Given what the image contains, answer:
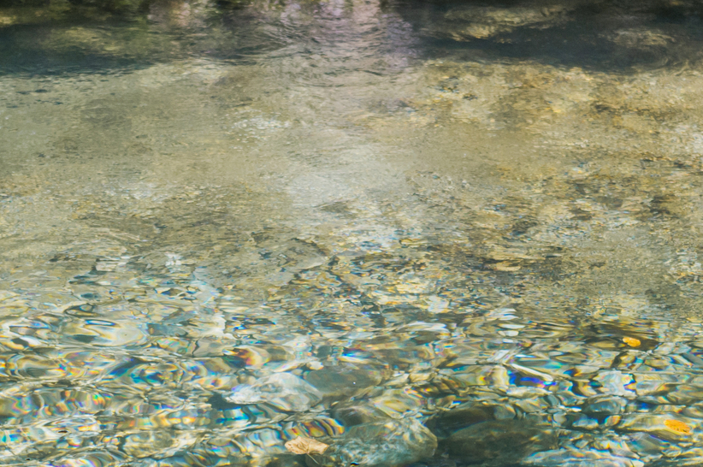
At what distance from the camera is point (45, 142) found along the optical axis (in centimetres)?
494

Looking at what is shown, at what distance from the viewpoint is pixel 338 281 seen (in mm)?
3771

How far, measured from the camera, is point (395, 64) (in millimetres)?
6045

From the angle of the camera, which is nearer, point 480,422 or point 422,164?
point 480,422

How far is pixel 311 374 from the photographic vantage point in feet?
10.8

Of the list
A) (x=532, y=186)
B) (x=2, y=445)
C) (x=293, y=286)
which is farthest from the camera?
(x=532, y=186)

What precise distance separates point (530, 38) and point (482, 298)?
307 cm

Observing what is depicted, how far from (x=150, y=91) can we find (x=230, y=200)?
1.45 metres

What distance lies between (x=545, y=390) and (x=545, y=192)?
136 centimetres

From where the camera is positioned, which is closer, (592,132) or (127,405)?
(127,405)

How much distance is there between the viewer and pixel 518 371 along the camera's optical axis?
10.8ft

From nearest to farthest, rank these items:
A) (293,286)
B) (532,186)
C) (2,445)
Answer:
(2,445) → (293,286) → (532,186)

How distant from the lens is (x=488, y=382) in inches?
128

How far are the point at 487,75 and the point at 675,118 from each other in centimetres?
100

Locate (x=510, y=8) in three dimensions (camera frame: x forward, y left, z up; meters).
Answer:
(7.14, -0.90, 1.26)

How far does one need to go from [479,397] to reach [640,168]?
176 centimetres

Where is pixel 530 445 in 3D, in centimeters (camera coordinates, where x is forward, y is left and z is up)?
(301, -45, -53)

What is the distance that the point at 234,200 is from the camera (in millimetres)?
4375

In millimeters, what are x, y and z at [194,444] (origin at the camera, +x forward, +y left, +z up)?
(3012, 390, -525)

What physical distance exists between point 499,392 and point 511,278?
664 mm

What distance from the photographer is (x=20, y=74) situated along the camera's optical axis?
5.88m

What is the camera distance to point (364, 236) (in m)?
4.08
